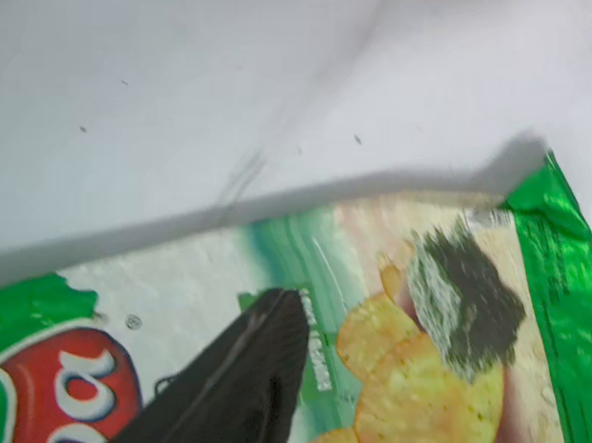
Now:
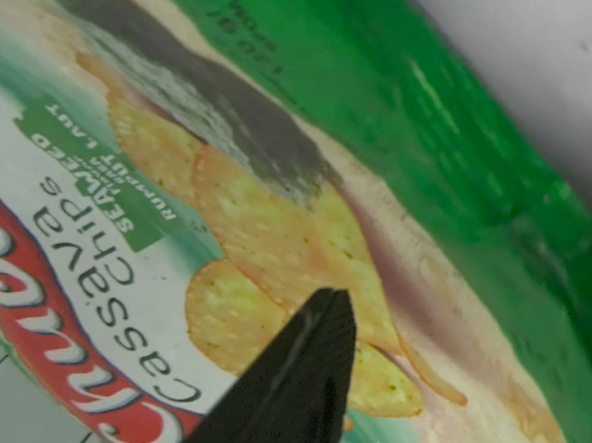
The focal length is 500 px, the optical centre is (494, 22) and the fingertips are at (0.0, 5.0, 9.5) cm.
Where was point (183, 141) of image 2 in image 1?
[404, 328]
